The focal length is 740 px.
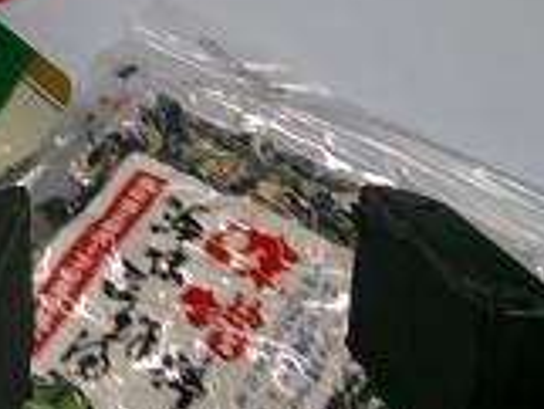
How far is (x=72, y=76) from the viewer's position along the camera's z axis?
0.301 metres

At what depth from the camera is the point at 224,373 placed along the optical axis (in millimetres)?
223

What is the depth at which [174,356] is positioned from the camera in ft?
0.733

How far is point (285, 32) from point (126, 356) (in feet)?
0.559

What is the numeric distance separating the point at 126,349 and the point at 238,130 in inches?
3.84

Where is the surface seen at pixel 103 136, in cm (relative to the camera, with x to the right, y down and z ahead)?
(-6.4, -2.5, 27.1)

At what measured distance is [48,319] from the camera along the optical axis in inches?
8.83

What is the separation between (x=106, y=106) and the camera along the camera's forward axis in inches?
11.09

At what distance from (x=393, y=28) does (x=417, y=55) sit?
1.8 centimetres

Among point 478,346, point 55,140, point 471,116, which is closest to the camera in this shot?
point 478,346

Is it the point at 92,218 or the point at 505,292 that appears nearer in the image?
the point at 505,292

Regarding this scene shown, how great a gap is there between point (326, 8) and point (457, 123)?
3.14 inches

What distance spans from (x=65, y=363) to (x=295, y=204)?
0.313 ft

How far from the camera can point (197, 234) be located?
248 millimetres

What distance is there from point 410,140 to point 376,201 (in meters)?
0.205

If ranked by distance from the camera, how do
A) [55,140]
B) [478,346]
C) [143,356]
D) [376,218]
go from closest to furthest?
[478,346]
[376,218]
[143,356]
[55,140]

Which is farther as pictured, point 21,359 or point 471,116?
point 471,116

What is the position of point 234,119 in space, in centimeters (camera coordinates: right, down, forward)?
(-1.5, -3.2, 28.2)

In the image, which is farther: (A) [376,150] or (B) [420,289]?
(A) [376,150]

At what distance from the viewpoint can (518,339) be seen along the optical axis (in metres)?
0.075

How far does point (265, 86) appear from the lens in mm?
307

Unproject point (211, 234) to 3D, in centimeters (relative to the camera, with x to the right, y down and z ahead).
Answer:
(-2.1, 1.0, 24.9)

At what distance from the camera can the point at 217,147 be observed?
272mm
